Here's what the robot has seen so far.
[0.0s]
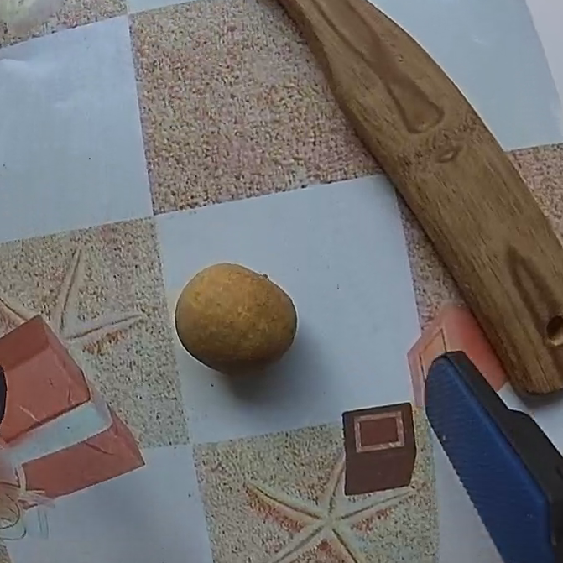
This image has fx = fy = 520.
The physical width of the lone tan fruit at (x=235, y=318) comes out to 3 cm.
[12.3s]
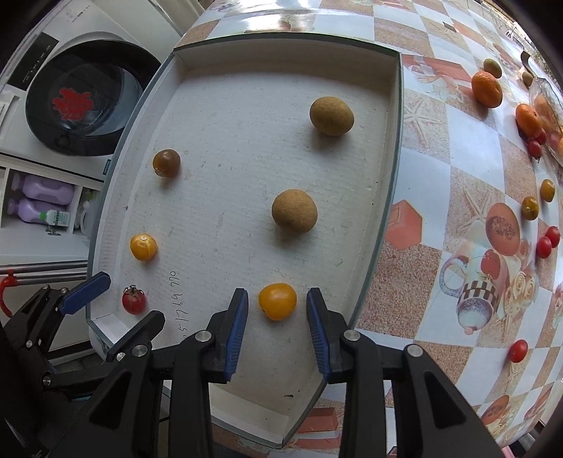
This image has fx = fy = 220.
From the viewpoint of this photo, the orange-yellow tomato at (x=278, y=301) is 12 cm away.
